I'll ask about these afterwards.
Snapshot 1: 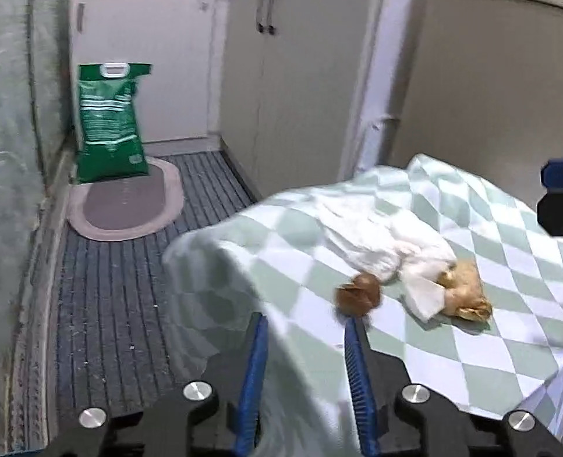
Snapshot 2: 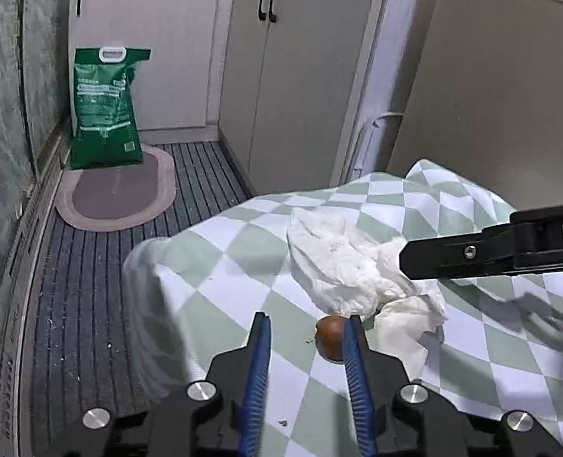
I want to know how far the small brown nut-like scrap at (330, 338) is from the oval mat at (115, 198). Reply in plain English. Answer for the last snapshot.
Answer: The Euclidean distance from the small brown nut-like scrap at (330, 338) to the oval mat at (115, 198) measures 0.985 metres.
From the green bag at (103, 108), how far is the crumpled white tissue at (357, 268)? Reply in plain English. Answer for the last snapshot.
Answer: The green bag at (103, 108) and the crumpled white tissue at (357, 268) sit about 1.152 metres from each other.
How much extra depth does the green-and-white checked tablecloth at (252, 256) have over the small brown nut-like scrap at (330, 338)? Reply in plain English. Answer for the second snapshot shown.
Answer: Taking the small brown nut-like scrap at (330, 338) as the reference, the green-and-white checked tablecloth at (252, 256) is farther away by 0.040 metres.
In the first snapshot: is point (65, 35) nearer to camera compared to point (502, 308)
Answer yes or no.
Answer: no
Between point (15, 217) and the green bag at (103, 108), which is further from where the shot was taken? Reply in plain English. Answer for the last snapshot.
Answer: Comparing how far the green bag at (103, 108) and point (15, 217) are from the camera, the farther is the green bag at (103, 108).
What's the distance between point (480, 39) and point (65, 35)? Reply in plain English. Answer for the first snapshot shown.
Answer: Point (480, 39) and point (65, 35) are 1.291 metres apart.
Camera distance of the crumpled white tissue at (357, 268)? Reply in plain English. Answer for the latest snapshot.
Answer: Looking through the camera, the crumpled white tissue at (357, 268) is about 0.173 metres away.
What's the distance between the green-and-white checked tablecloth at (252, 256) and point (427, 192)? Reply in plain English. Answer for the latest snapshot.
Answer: Measured point to point, the green-and-white checked tablecloth at (252, 256) and point (427, 192) are 0.151 metres apart.
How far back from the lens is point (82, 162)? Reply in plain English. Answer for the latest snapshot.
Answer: The image puts point (82, 162) at a depth of 1.080 metres.
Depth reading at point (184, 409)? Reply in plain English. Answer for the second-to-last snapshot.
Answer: Measured from the camera, point (184, 409) is 0.072 metres away.
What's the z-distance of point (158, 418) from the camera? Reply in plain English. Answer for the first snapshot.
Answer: Relative to the camera, point (158, 418) sits at a depth of 0.069 metres.
